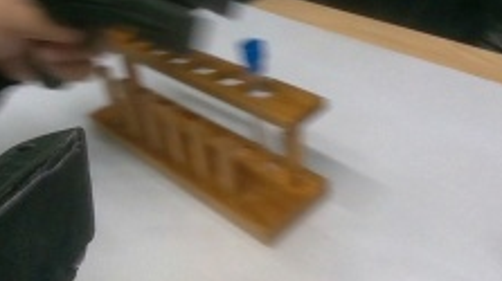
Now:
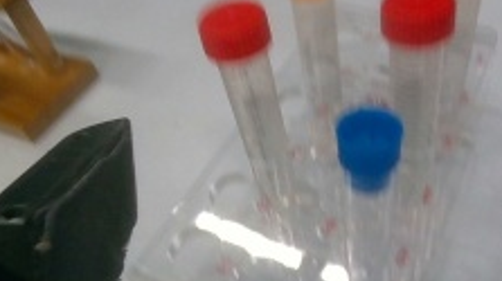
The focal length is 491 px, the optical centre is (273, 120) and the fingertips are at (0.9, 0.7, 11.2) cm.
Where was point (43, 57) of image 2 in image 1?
[294, 167]
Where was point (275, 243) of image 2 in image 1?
out of view
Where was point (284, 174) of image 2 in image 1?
out of view
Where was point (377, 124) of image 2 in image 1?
out of view
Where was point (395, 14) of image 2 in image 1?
out of view
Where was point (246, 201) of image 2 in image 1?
out of view
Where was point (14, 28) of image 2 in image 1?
[280, 139]
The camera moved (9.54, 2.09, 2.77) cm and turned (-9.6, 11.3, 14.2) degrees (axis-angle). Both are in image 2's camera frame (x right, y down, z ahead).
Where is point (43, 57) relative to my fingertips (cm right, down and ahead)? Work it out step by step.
In image 1: (294, 167)
Lens distortion: small
Corrected for the turn = (294, 167) rotated by (9.6, -11.3, -14.2) degrees = (198, 91)
Parallax in x = 198 - 43 = 155 px
Pixels from centre = 198 - 273 = -75 px
Depth = (focal length * move right - pixels from centre * move ahead) / parallax = (491 * 9.54 - (-75) * 2.77) / 155 = (4684.14 - (-207.75)) / 155 = 4891.89 / 155 = 31.6 cm
Right of the camera = (x - centre x) * depth / focal length = (43 - 273) * 31.6 / 491 = -14.8 cm
Down from the camera = (y - centre y) * depth / focal length = (57 - 120) * 31.6 / 491 = -4.1 cm
From the fingertips = (right, down, depth) - fingertips = (-14.8, -4.1, 31.6) - (0.9, 0.7, 11.2) = (-15.7, -4.8, 20.4) cm
Between the fingers? no
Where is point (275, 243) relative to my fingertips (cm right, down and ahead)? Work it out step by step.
In image 1: out of view, so can't triangulate
Estimated depth ≈ 15.6 cm
Right of the camera = (x - centre x) * depth / focal length = (275 - 273) * 15.6 / 491 = 0.1 cm
Down from the camera = (y - centre y) * depth / focal length = (243 - 120) * 15.6 / 491 = 3.9 cm
From the fingertips = (right, down, depth) - fingertips = (0.1, 3.9, 15.6) - (0.9, 0.7, 11.2) = (-0.8, 3.2, 4.4) cm
Between the fingers? no
